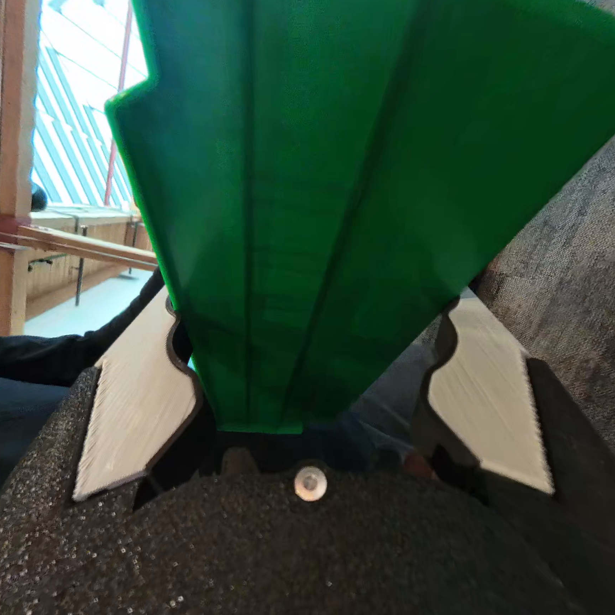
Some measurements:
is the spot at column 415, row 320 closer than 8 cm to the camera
No
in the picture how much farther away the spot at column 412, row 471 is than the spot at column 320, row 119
36.6 cm
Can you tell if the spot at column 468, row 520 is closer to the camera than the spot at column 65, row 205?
Yes
